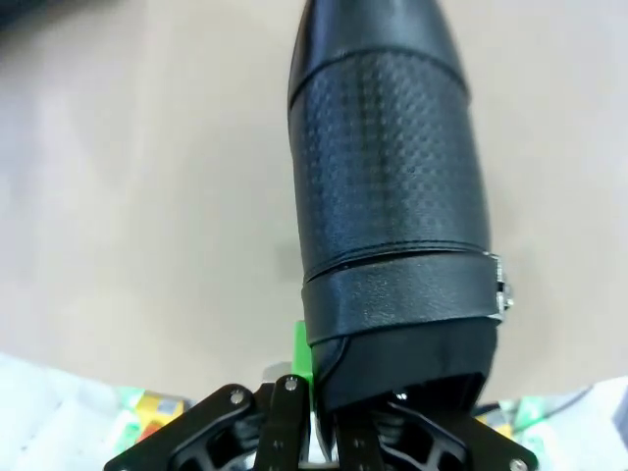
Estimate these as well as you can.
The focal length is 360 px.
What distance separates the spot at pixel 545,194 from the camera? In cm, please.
about 23.2cm

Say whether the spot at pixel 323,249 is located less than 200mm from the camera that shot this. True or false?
true

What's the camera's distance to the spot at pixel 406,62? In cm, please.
about 9.9cm

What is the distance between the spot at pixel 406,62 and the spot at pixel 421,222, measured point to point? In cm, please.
about 5.1cm

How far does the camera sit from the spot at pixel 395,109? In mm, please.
about 98mm

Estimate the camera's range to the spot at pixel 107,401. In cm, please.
about 48.8cm

